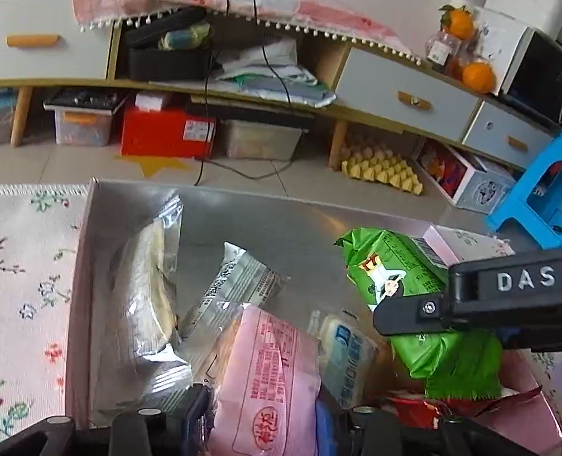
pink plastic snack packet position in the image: (275, 398)
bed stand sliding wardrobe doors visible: no
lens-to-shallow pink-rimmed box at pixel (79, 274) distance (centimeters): 16.1
